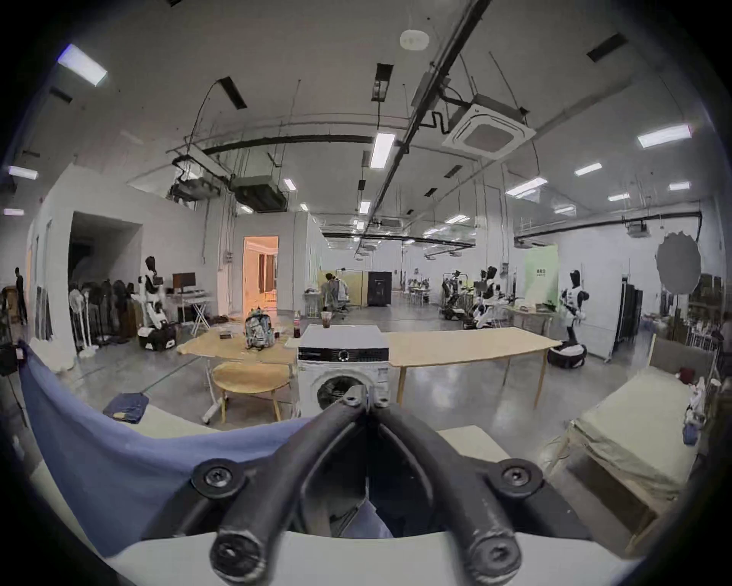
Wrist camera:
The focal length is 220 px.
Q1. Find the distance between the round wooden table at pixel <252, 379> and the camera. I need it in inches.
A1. I'd estimate 59.5in.

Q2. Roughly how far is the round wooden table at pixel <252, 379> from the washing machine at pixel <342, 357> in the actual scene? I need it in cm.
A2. approx 85.9cm

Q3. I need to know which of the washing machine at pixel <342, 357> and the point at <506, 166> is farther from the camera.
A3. The more distant is the point at <506, 166>.

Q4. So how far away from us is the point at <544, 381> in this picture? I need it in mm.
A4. It's roughly 2145mm from the lens.

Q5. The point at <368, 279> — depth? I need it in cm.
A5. Somewhere near 742.4cm.

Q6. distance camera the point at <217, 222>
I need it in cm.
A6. Approximately 493.7cm.

